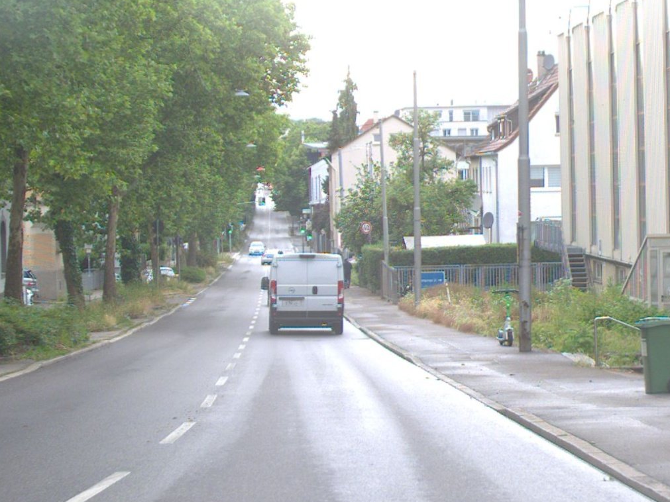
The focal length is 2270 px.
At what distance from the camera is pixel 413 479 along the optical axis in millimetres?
16411

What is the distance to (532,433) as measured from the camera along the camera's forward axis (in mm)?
21632

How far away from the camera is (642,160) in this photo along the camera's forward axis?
7946 centimetres

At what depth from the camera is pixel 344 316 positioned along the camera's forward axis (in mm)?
61745

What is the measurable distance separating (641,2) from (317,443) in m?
60.4

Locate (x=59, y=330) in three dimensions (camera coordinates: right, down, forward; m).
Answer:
(-5.31, 1.53, 43.89)

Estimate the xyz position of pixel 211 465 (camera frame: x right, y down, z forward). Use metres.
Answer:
(-0.96, 1.66, 17.63)

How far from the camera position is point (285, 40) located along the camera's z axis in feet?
260

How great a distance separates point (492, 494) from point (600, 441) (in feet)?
13.7

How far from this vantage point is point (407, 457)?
731 inches

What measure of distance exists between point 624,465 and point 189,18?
48996mm

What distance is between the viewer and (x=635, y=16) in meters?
79.4

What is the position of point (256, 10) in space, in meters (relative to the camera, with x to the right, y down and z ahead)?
(-2.76, -8.42, 80.21)

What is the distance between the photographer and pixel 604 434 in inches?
786

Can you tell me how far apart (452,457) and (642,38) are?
61668mm

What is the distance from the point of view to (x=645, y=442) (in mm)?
19055
